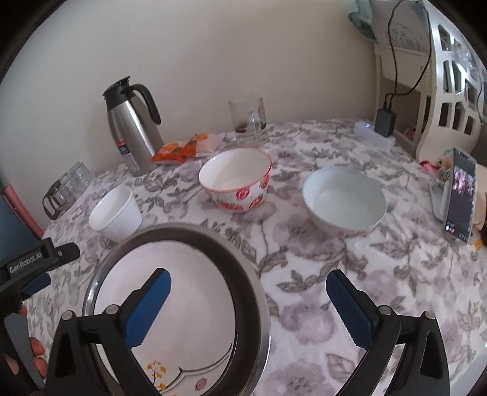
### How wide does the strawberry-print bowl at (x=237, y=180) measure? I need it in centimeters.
11.0 centimeters, roughly.

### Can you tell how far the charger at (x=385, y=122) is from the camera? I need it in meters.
It's about 0.307 meters away.

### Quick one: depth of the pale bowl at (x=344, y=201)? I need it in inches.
9.7 inches.

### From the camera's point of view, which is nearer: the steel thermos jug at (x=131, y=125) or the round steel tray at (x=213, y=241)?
The closer one is the round steel tray.

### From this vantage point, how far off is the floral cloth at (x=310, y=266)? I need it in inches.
Estimated at 8.4 inches.

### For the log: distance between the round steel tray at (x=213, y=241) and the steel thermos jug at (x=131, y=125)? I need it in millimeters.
The distance is about 399 millimeters.

